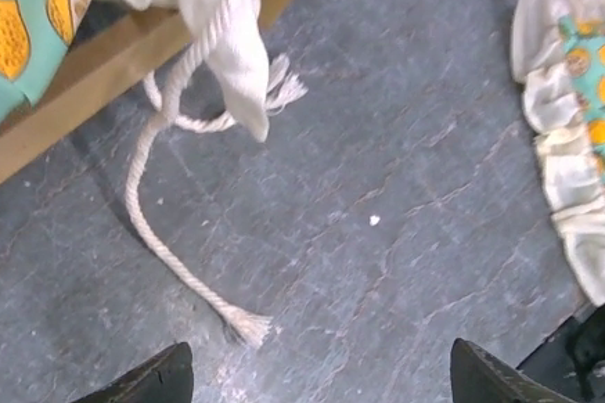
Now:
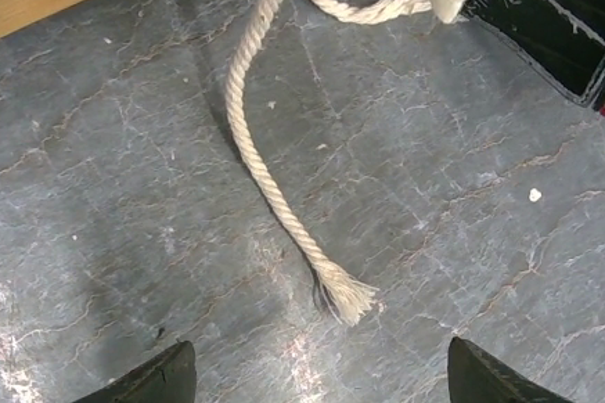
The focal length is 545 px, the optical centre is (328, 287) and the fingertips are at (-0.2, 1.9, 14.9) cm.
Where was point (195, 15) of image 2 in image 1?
[89, 151]
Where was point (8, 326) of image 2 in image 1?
out of view
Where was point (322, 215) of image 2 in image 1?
[217, 272]
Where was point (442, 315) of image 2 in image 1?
[326, 324]
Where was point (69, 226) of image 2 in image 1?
[28, 325]
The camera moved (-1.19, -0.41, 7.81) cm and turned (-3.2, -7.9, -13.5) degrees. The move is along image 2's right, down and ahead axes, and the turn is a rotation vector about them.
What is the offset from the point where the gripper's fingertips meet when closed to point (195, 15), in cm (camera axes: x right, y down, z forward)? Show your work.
Match in image 1: (89, 151)
Lens distortion: small
Without the rotation = (89, 151) rotated by (3.2, 7.9, 13.5) degrees = (210, 83)
Shift in y = 83 − 15 = 68 px
Pixels from centre = 83 − 287 = -204 px
Depth = (focal length × move down − pixels from centre × move ahead) / shift = (545 × (-0.41) − (-204) × 7.81) / 68 = (-223.45 − (-1593.24)) / 68 = 1369.79 / 68 = 20.1 cm
Right of the camera = (x − centre x) × depth / focal length = (195 − 328) × 20.1 / 545 = -4.9 cm
Down from the camera = (y − centre y) × depth / focal length = (15 − 287) × 20.1 / 545 = -10.0 cm
Offset = (right, down, depth) − fingertips = (-4.9, -10.0, 20.1) − (-0.2, 1.9, 14.9) = (-4.7, -11.9, 5.2) cm
Between the fingers? no
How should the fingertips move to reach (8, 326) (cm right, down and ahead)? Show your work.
Match in image 1: out of view, so can't triangulate
Depth ≈ 18.9 cm
Right of the camera = (x − centre x) × depth / focal length = (8 − 328) × 18.9 / 545 = -11.1 cm
Down from the camera = (y − centre y) × depth / focal length = (326 − 287) × 18.9 / 545 = 1.4 cm
Offset = (right, down, depth) − fingertips = (-11.1, 1.4, 18.9) − (-0.2, 1.9, 14.9) = (-10.9, -0.5, 4.0) cm
Between the fingers? no
